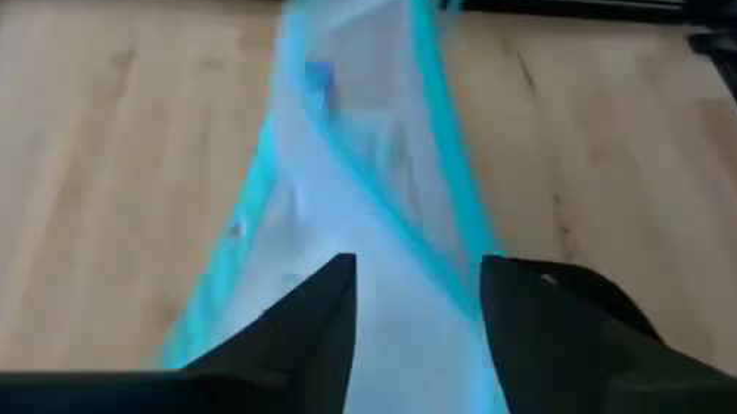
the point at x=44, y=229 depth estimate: 33.4 cm
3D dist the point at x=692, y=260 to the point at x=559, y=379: 37.7 cm
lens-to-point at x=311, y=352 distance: 6.2 cm
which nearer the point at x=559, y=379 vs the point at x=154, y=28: the point at x=559, y=379
